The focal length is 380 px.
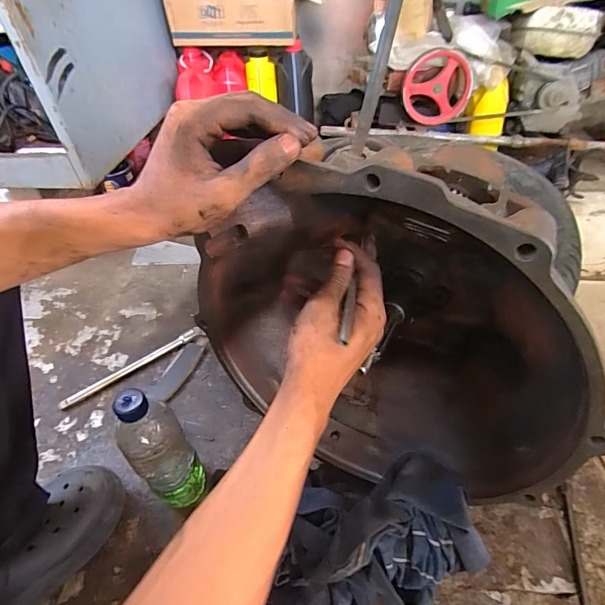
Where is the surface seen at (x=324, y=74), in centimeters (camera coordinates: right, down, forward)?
(8.0, -82.7, 137.8)

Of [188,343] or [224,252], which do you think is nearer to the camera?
[224,252]

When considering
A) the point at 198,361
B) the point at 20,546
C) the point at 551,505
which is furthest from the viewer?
the point at 198,361

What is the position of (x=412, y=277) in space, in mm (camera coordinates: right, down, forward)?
(129, -29, 447)

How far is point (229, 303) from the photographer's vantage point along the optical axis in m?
0.428

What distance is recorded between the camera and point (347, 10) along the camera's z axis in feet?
3.840

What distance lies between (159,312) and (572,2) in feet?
4.224

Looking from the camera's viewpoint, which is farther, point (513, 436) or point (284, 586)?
point (284, 586)

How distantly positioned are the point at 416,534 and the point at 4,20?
3.163ft

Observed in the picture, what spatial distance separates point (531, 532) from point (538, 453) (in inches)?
9.31

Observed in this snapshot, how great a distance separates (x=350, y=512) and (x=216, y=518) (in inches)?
8.25

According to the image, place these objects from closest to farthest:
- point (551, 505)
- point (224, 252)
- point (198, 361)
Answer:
point (224, 252) < point (551, 505) < point (198, 361)

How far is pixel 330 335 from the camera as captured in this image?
0.283m

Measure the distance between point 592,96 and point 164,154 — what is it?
1341 mm

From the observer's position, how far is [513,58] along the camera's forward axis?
1.087m

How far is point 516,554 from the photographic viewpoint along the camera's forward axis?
18.32 inches

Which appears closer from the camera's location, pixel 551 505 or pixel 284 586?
pixel 284 586

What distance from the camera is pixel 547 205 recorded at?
0.666 m

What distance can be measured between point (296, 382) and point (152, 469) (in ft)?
0.898

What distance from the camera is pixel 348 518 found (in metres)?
0.390

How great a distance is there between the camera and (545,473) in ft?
1.030

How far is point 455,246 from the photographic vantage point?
38.5 cm

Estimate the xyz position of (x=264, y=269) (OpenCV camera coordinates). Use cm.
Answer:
(-4.3, -3.7, 42.2)
